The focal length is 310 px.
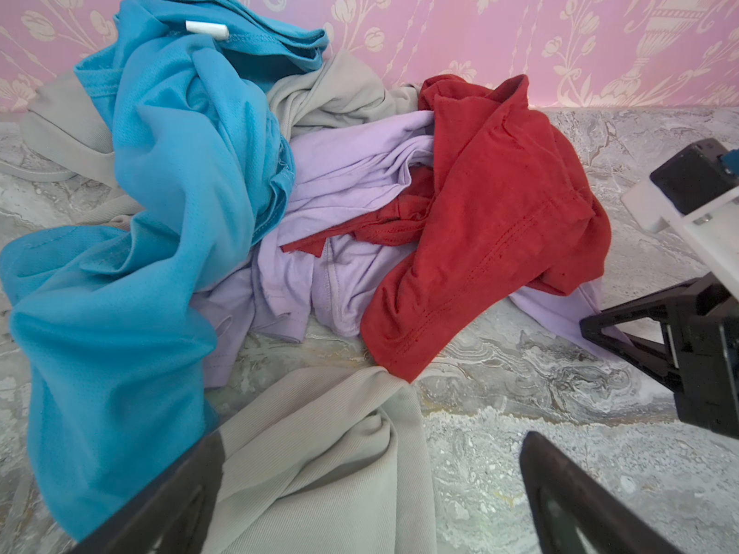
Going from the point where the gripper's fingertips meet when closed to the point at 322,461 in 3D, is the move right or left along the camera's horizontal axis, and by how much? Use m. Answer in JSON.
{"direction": "left", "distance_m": 0.027}

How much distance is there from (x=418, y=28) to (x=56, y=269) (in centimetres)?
38.8

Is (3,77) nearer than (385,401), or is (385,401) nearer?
(385,401)

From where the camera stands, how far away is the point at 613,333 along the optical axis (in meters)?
0.249

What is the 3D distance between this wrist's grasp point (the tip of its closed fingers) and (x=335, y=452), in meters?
0.099

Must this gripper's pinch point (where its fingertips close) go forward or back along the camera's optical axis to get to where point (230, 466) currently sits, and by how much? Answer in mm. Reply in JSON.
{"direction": "forward", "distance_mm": 64}

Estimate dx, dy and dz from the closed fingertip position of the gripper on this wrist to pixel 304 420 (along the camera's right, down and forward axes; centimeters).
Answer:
(-3.6, 2.4, 7.8)

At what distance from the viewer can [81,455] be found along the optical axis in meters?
0.131

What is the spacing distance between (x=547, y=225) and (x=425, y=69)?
0.916ft

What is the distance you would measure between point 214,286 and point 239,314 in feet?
0.084

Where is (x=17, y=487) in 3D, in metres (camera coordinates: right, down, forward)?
(-0.204, 0.114, 0.184)

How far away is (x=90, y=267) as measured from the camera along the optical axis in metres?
0.155

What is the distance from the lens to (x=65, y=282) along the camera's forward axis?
0.149 meters

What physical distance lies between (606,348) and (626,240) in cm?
15.0

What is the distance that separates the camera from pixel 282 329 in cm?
23.5

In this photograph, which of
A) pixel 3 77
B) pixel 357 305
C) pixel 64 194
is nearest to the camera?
pixel 357 305

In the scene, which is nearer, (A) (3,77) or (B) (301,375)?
(B) (301,375)

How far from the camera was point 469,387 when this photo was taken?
24.0 cm

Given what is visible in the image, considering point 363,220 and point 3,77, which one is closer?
point 363,220

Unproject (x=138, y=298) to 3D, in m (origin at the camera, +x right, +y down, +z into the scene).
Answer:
(-0.087, 0.007, 0.118)

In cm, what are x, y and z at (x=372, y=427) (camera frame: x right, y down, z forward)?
(0.2, 8.5, 18.9)

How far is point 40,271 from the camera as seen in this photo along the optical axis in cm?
17.2

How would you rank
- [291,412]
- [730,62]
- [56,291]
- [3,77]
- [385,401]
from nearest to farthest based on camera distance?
[56,291] → [291,412] → [385,401] → [3,77] → [730,62]

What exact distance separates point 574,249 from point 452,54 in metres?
0.286

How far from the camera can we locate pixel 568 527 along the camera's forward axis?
0.080 metres

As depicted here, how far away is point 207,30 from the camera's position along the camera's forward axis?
8.55 inches

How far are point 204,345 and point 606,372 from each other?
0.986 ft
